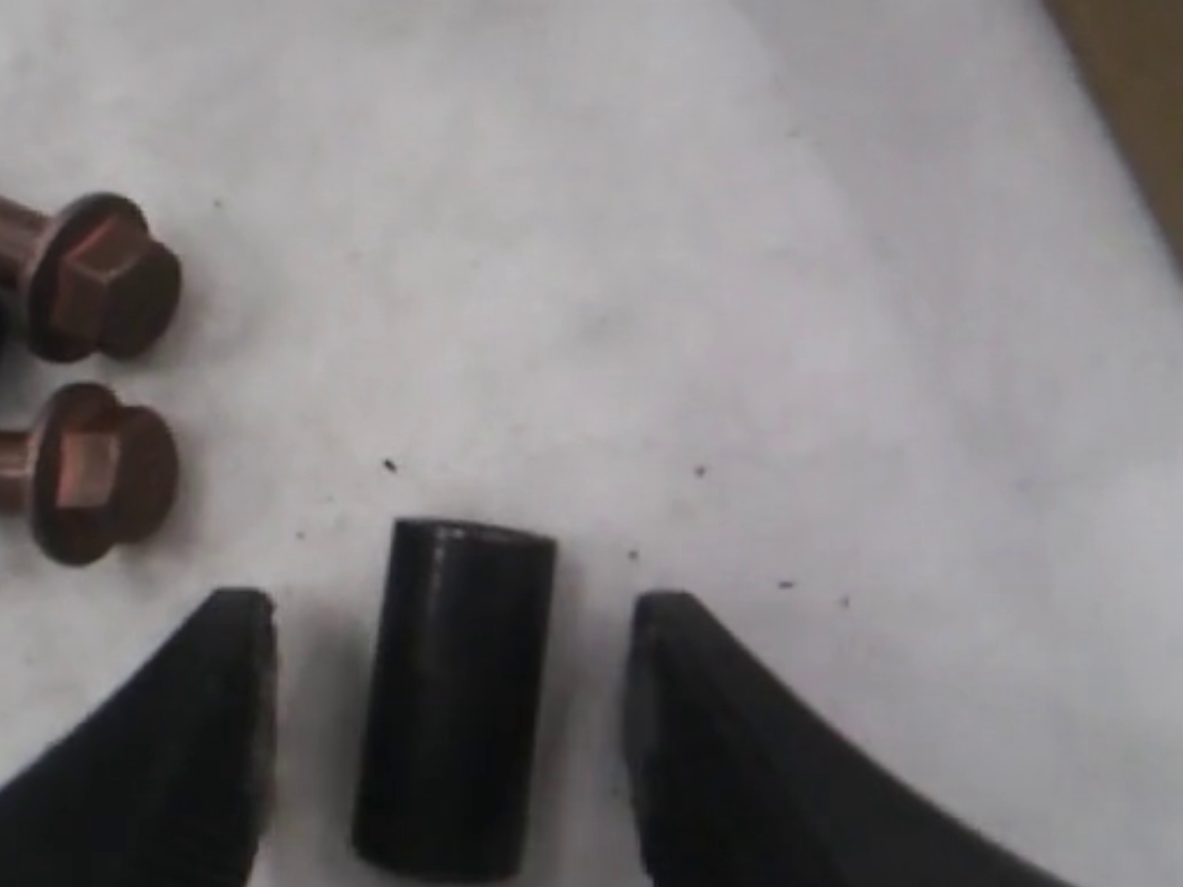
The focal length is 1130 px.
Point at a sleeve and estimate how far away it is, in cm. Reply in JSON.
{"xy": [454, 701], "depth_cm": 12.0}
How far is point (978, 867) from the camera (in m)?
0.071
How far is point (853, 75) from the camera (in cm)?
13.4
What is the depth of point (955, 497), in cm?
12.7
